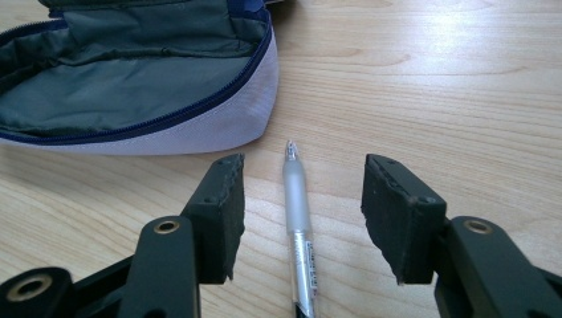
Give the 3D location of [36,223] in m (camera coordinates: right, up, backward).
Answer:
(-0.151, -0.040, -0.176)

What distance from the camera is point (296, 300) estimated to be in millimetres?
124

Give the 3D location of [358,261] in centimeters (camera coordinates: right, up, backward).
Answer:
(3.6, -4.8, -13.3)

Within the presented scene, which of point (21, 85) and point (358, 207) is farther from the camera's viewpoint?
point (21, 85)

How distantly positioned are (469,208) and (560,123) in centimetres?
7.1

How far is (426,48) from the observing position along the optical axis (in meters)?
0.193

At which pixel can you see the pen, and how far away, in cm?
(297, 219), 14.4 cm

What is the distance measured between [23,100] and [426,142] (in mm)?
280

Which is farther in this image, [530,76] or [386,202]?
[530,76]

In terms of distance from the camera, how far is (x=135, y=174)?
182 mm

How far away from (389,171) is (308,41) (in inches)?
6.35

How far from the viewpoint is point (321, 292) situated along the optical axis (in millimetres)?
129

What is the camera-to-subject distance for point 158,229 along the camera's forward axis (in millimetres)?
68

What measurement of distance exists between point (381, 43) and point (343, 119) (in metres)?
0.073

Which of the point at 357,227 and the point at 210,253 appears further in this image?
the point at 357,227

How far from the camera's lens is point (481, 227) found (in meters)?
0.066

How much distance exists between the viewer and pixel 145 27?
220 mm

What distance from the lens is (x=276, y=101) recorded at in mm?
192
